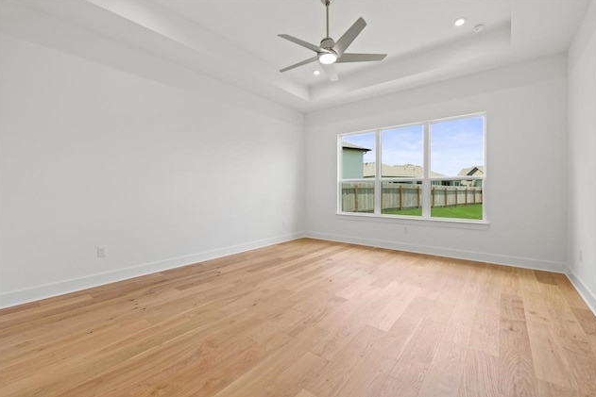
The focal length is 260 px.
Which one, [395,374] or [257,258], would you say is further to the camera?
[257,258]

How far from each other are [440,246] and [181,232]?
410cm

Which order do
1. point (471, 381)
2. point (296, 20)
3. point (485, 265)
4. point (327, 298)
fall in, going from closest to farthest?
point (471, 381) → point (327, 298) → point (296, 20) → point (485, 265)

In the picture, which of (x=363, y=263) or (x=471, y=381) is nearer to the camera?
(x=471, y=381)

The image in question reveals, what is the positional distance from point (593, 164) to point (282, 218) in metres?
4.38

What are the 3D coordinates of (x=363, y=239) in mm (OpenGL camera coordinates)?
(1295, -826, -5122)

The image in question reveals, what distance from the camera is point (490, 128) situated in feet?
12.5

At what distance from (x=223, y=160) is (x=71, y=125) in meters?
1.94

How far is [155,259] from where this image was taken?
3.45 m

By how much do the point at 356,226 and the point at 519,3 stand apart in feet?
12.5

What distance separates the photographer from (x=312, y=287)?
2.90 m

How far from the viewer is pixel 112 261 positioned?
3065 millimetres

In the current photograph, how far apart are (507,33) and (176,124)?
453 cm

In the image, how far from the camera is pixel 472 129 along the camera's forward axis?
4.11m

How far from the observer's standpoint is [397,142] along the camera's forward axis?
16.0 ft

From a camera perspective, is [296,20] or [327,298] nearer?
[327,298]

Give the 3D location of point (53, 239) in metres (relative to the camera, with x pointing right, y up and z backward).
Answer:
(-2.53, -0.43, -2.66)

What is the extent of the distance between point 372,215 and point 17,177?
4.92 meters

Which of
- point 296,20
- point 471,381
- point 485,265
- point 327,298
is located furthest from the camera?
point 485,265

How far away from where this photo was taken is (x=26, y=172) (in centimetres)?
251

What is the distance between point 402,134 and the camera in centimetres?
482

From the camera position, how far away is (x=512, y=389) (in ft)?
4.56

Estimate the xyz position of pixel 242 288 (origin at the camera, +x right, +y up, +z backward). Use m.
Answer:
(-0.62, -1.00, -2.88)
